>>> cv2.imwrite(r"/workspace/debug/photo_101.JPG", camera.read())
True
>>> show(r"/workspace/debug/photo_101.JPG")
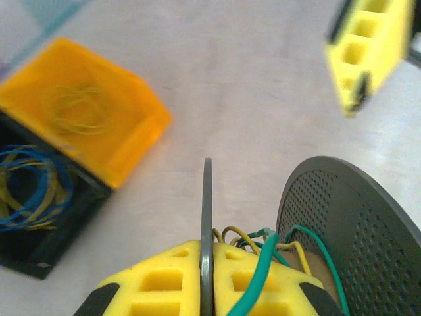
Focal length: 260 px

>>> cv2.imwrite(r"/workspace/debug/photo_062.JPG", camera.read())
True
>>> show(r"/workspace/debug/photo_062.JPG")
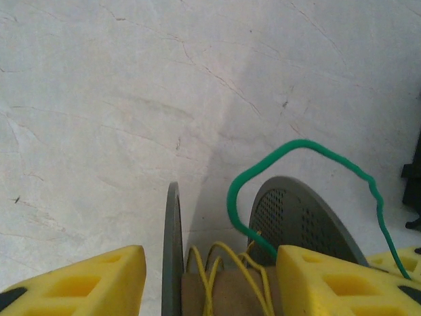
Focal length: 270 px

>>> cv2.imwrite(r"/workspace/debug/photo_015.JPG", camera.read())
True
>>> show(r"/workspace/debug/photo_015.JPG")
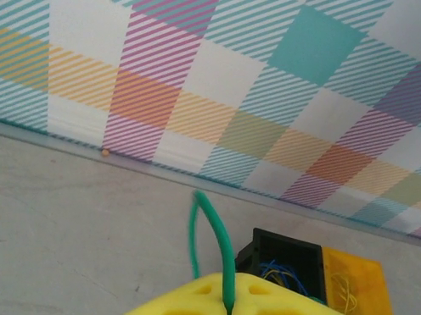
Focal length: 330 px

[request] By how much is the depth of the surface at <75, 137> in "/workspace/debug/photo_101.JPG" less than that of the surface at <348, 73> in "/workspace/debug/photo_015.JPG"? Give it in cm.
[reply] 7.1 centimetres
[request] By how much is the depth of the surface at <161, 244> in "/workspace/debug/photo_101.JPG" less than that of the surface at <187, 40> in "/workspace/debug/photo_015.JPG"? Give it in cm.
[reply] 10.1 centimetres
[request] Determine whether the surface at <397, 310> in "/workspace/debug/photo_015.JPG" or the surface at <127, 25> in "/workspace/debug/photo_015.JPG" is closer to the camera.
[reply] the surface at <127, 25> in "/workspace/debug/photo_015.JPG"
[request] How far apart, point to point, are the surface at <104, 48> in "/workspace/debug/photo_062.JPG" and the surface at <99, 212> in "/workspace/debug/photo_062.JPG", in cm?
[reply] 15.6 centimetres
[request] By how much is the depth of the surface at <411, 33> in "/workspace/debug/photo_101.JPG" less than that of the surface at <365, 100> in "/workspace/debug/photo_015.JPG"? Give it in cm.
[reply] 32.4 centimetres
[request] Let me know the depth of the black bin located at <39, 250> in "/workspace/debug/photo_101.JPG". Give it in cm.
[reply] 26.9 centimetres
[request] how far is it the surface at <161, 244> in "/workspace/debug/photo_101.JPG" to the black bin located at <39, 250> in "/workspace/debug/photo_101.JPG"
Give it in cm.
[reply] 13.0 centimetres
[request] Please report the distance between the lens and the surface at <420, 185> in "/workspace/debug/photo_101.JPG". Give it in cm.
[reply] 34.4 centimetres
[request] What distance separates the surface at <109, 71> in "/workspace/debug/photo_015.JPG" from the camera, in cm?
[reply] 45.9 centimetres
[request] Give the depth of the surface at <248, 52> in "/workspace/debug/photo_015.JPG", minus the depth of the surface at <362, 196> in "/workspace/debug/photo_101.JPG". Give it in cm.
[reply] 31.8 centimetres
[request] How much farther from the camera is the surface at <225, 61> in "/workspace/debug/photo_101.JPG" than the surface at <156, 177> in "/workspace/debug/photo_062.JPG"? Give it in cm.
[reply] 17.5 centimetres
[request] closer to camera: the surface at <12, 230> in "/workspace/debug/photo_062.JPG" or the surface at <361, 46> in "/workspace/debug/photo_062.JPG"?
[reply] the surface at <12, 230> in "/workspace/debug/photo_062.JPG"
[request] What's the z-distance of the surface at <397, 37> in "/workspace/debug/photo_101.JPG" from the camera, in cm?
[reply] 13.0 centimetres
